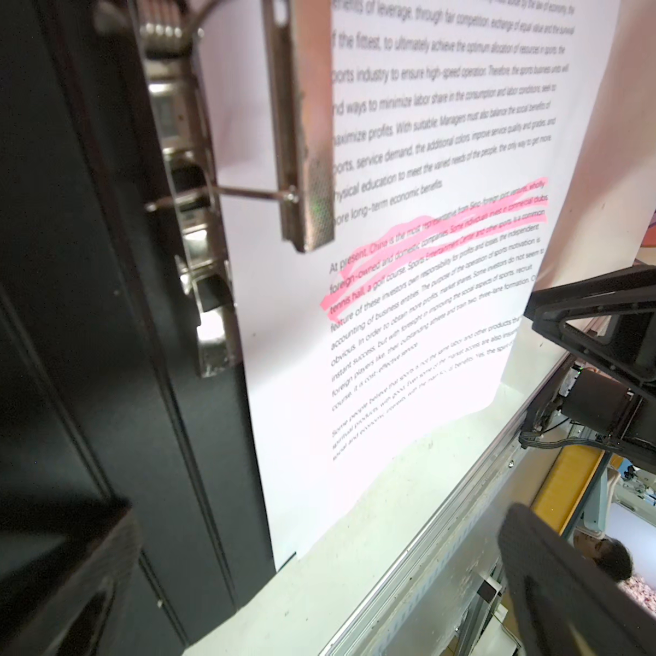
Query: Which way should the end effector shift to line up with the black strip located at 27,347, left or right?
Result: That's left.
